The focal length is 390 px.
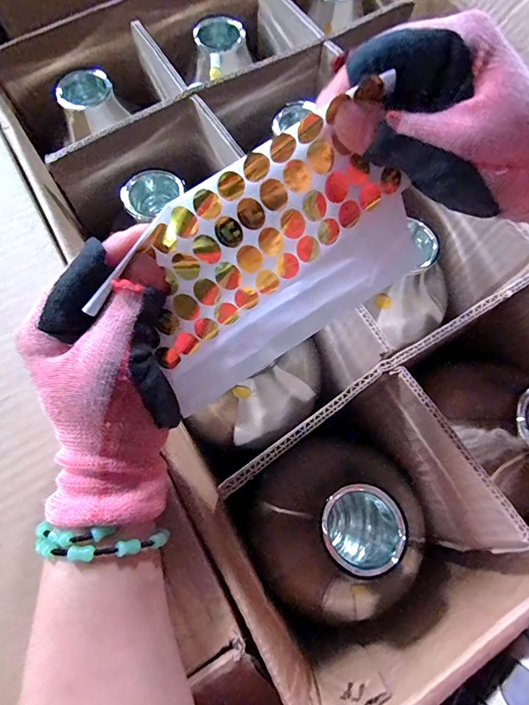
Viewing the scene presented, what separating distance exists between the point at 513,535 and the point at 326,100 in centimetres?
25.2

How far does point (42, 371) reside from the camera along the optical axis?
16.9 cm

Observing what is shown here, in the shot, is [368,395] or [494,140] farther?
[368,395]

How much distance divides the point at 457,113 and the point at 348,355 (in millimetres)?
185

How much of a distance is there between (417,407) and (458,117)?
0.166 m

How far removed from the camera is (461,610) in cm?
25.1

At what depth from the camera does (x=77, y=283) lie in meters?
0.166

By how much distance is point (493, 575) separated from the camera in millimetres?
263

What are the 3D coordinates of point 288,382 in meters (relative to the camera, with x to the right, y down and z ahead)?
(0.020, 0.025, 0.323)

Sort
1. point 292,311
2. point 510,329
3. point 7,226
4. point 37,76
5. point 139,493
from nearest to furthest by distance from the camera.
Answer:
1. point 139,493
2. point 292,311
3. point 7,226
4. point 510,329
5. point 37,76

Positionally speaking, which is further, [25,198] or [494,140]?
[25,198]

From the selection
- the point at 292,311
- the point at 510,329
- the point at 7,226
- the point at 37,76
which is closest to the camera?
the point at 292,311

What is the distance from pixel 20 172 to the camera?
308 mm

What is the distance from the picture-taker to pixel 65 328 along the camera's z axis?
170mm

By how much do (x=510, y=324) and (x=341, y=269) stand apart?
0.199 meters

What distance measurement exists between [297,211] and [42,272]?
0.660 feet

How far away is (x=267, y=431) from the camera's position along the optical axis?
1.073ft

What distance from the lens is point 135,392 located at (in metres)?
0.169

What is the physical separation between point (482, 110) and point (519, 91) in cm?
1.5

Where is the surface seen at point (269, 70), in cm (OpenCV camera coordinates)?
(0.5, -26.9, 37.0)

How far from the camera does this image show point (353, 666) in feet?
0.810

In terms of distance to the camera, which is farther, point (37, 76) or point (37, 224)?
point (37, 76)

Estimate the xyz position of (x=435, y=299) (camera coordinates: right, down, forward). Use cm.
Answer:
(15.8, -4.9, 35.9)
